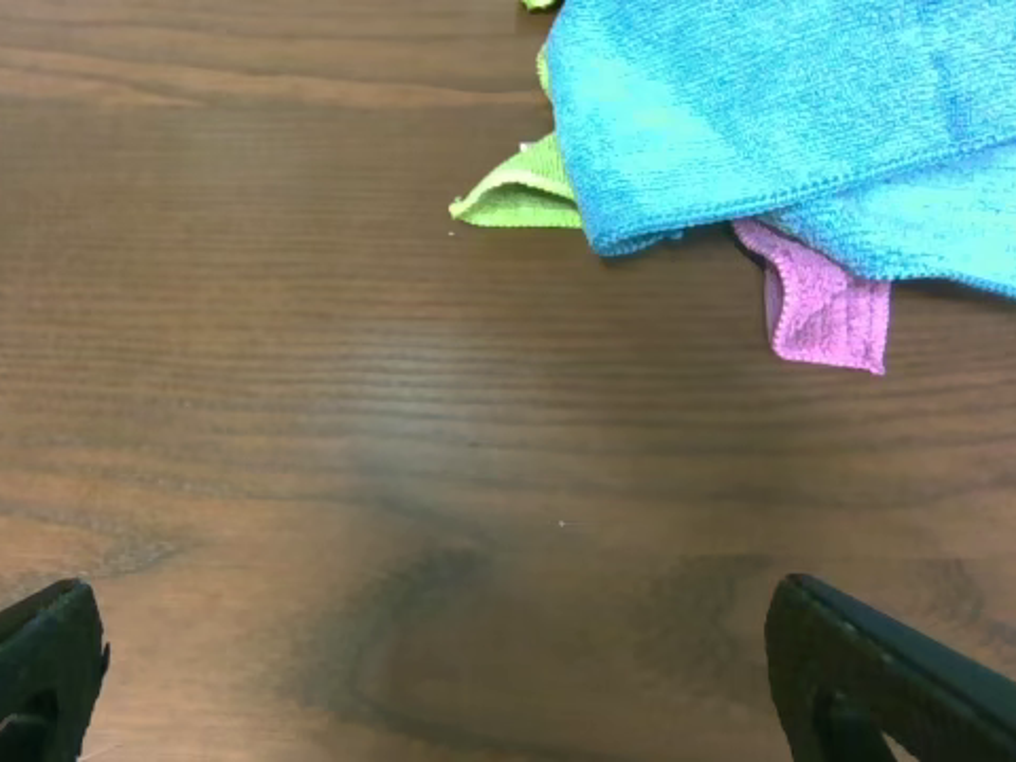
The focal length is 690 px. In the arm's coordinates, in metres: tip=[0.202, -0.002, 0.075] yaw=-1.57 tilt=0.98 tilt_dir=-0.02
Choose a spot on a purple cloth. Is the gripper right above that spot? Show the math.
Purple cloth: at (826, 305)
Spot straight below the gripper: (416, 704)
Gap right in the image ≈ 0.133 m
Gap up in the image ≈ 0.117 m
Image right, in the arm's axes = (cos(yaw), sin(yaw)) = (cos(-1.57), sin(-1.57)) = (0.001, -1.000)
Image up, in the arm's axes = (-sin(yaw), cos(yaw)) = (1.000, 0.001)
Move = gap right * image right + gap up * image up = 0.133 * (0.001, -1.000) + 0.117 * (1.000, 0.001) = (0.117, -0.133) m
Goal = tip + move = (0.202, -0.002) + (0.117, -0.133) = (0.319, -0.135) m
Length of the move = sqrt(0.117^2 + (-0.133)^2) = 0.177 m
Lined up (within 0.02 m)? 0.177 >= 0.02, so no
